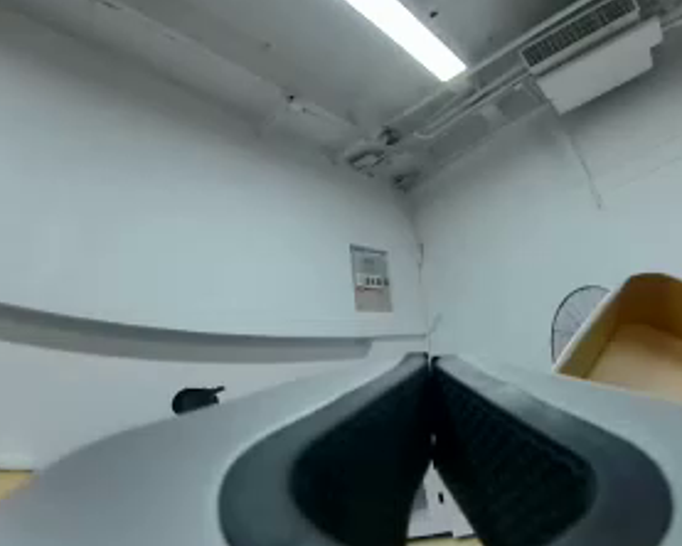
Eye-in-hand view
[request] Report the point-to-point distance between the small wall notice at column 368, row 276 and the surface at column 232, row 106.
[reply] I get 1.77m.
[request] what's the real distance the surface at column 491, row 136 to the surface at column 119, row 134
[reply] 3.05m
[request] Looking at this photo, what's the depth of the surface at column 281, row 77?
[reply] About 2.47m.
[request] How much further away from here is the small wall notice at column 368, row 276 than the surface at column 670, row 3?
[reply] Depth difference is 1.80m.
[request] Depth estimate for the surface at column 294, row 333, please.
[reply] Estimated at 2.64m.
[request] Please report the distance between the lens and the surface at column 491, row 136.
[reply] About 3.17m from the camera.
